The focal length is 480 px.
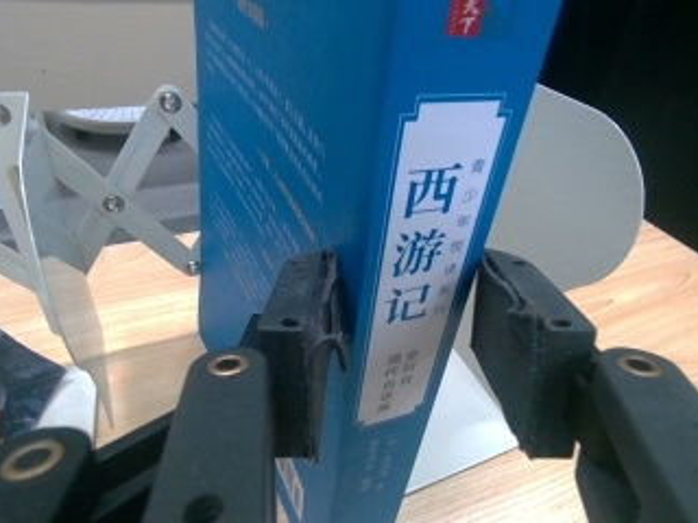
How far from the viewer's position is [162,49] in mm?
1254

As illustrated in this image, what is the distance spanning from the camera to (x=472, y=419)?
0.265 meters

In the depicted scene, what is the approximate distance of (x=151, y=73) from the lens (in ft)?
4.207

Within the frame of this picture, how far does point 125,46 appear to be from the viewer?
121.8 cm

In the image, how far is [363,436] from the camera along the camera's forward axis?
0.110 metres

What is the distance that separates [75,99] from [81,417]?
127.5 cm

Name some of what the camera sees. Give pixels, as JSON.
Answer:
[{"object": "blue book", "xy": [371, 164]}]

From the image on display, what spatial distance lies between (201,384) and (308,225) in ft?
0.193

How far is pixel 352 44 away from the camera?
0.238 feet

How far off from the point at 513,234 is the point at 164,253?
0.188 meters

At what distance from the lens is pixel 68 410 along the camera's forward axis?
9.76 inches

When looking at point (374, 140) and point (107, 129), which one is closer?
point (374, 140)

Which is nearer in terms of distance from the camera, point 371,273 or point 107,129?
point 371,273

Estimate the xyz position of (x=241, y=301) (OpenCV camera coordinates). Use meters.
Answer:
(-0.046, 0.017, 0.202)

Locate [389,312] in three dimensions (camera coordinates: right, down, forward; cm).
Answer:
(0.8, 1.0, 8.9)

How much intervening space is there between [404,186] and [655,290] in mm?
385

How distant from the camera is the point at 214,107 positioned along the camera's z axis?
191 mm

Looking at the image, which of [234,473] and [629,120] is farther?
[629,120]
